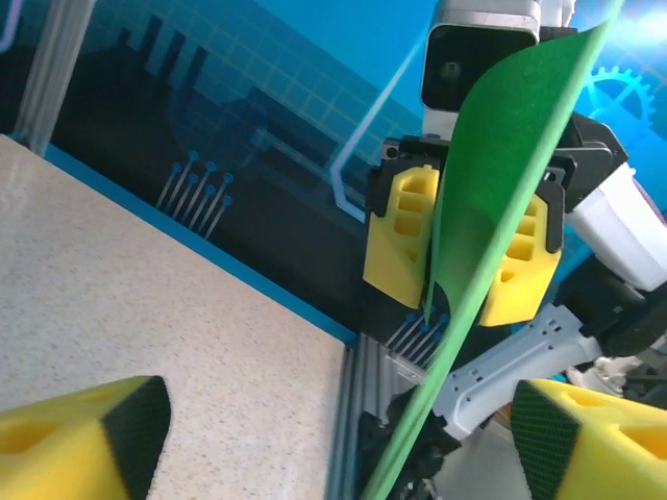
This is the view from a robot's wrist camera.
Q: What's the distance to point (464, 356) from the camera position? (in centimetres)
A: 82.4 cm.
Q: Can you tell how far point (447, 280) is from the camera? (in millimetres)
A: 130 mm.
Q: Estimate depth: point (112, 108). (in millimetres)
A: 734 mm.
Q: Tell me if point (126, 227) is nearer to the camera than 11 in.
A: No.
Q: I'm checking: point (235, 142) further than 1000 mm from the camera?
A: No.
